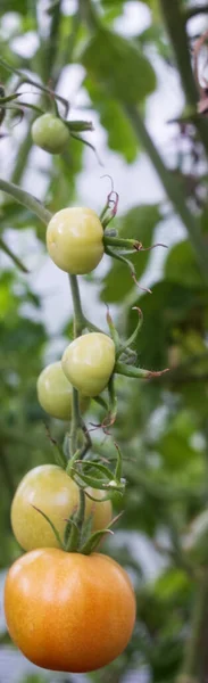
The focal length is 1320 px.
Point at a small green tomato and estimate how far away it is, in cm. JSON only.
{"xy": [53, 505], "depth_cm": 64.9}
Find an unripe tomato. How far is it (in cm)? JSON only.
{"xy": [68, 609], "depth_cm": 61.7}
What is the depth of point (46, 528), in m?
0.651
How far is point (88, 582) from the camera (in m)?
0.623
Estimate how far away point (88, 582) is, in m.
0.623
